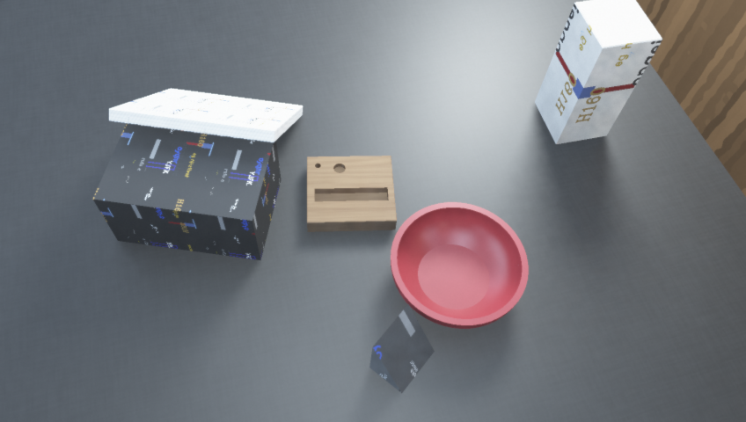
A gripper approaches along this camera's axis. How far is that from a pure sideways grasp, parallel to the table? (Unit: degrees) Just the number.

58

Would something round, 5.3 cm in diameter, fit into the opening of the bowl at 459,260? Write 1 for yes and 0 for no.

1

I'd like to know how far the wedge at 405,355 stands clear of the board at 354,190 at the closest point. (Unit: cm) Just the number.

8.5

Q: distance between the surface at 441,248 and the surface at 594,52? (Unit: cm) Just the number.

19.4

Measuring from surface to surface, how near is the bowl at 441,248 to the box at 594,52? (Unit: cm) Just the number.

12.3

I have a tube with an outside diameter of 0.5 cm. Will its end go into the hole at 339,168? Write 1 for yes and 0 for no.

1

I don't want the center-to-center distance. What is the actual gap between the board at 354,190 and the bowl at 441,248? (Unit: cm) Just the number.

1.4

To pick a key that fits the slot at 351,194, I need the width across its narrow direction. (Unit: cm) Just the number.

1.3

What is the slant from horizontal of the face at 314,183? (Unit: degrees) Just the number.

0

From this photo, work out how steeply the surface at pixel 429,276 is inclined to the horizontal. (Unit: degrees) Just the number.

0

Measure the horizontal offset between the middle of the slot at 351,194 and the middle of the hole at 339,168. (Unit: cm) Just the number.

2.8

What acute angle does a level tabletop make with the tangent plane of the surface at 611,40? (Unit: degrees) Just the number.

0

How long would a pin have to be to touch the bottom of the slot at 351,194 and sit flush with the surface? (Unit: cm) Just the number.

0.8

